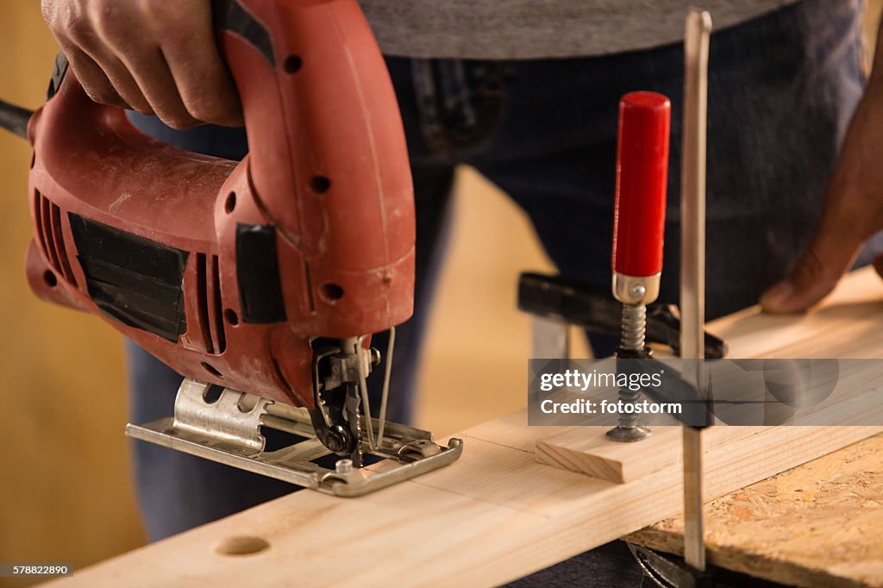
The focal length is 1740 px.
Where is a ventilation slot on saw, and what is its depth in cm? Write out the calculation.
Pixel: (210, 303)
Edges: (204, 253), (216, 354)
Apparent size = √((216 − 204)² + (354 − 253)²) = 102 px
Physical size ≈ 4.8 cm
Depth = focal length × physical size ÷ apparent size = 1740 × 4.8 ÷ 102 = 81.9 cm
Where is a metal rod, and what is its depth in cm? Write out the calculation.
Pixel: (694, 260)
Edges: (690, 565), (694, 9)
Apparent size = √((694 − 690)² + (565 − 9)²) = 556 px
Physical size ≈ 24.2 cm
Depth = focal length × physical size ÷ apparent size = 1740 × 24.2 ÷ 556 = 75.7 cm
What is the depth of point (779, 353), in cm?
97.3
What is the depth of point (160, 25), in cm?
78.0
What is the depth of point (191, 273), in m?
0.832
